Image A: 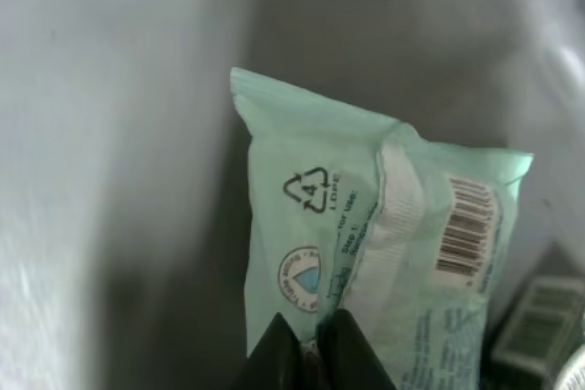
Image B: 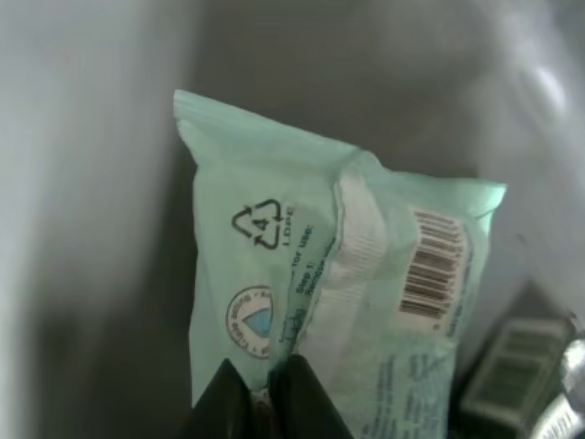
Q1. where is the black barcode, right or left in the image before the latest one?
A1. Right

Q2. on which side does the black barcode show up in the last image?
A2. Right

